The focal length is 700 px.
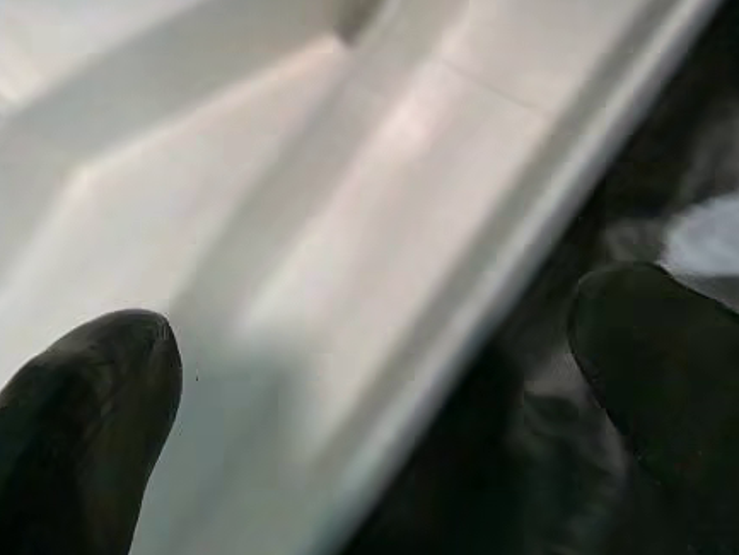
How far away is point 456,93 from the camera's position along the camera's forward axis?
14.2cm

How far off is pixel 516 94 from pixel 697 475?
8.1 centimetres

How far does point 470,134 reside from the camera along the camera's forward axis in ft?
0.45

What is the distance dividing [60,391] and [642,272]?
0.244 ft

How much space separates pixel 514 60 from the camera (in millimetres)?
142

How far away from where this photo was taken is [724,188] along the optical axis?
5.43 inches

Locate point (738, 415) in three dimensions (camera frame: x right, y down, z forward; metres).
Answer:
(0.037, 0.014, 0.075)

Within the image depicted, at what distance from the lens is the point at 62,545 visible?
0.06 metres

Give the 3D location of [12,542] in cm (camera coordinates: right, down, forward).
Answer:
(-2.9, 2.2, 5.6)

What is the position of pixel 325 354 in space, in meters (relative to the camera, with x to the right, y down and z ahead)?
(-0.008, 0.014, 0.126)

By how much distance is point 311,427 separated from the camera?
0.12m

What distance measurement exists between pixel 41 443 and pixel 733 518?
0.07 m

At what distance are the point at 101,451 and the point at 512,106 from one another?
0.330ft

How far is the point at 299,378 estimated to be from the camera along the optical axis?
0.410 ft

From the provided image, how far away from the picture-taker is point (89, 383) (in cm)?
7.1

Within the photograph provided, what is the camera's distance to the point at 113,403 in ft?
0.24
